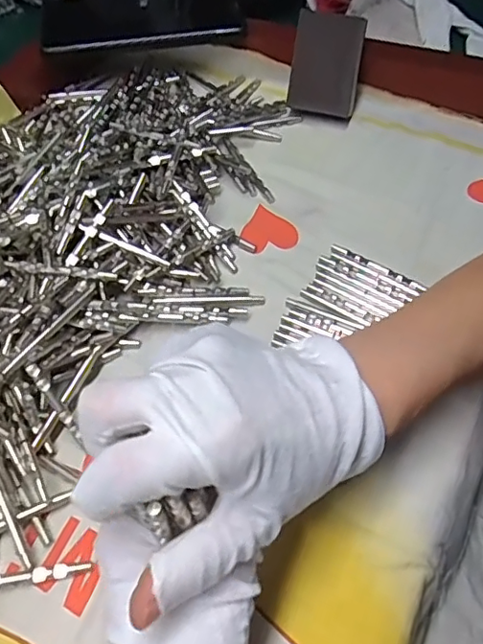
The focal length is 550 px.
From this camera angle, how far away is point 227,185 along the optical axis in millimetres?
400

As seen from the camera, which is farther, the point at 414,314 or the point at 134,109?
the point at 134,109

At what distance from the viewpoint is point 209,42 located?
1.471ft

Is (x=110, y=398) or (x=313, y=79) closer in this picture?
(x=110, y=398)

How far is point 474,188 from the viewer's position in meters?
0.386

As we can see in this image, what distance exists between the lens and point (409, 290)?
342 millimetres

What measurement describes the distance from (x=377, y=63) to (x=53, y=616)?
0.422 meters

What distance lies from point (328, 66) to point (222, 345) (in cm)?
29.9

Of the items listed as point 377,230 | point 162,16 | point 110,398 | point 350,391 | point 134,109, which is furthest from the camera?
point 162,16

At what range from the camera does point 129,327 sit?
0.334m

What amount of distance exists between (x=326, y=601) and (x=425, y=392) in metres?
0.110

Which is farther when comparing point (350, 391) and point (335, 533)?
point (335, 533)

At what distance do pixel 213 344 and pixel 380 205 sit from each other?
0.738ft

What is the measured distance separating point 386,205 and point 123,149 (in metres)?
0.190

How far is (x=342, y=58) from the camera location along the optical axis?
0.409m

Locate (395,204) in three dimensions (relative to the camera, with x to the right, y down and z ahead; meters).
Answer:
(0.108, -0.083, 0.382)

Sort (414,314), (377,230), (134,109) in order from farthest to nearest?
1. (134,109)
2. (377,230)
3. (414,314)

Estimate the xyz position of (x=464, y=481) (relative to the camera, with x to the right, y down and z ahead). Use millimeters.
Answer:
(117, 83, 285)

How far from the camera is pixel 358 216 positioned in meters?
0.378

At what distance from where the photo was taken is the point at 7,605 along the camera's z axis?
0.269 metres

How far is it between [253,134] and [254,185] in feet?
0.169

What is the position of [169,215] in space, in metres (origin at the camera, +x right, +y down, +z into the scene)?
(-0.049, -0.073, 0.375)

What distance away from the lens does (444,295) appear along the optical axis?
0.272 m
